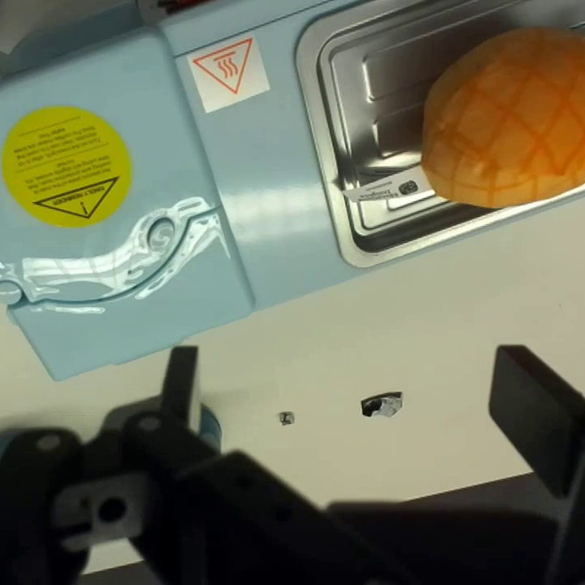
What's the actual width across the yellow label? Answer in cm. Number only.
6.5
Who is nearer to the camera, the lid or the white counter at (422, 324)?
lid
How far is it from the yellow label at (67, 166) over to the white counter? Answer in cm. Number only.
47.5
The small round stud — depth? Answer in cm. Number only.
34.1
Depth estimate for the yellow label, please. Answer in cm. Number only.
30.7
